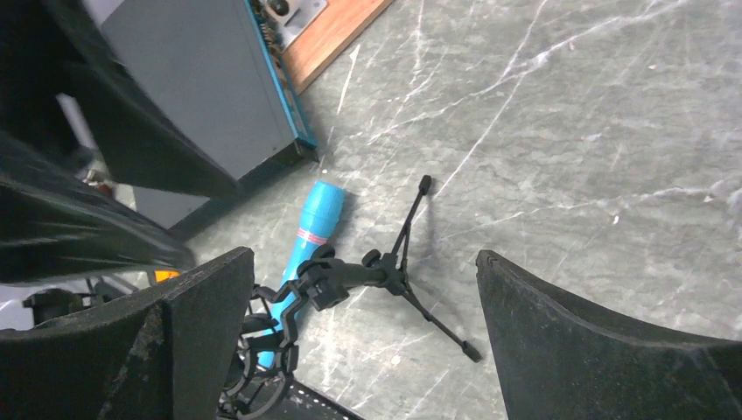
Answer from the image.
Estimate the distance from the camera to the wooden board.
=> 50.6 cm from the camera.
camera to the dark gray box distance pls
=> About 53.0 cm.
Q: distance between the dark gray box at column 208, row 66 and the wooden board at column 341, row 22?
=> It's about 19.7 cm.
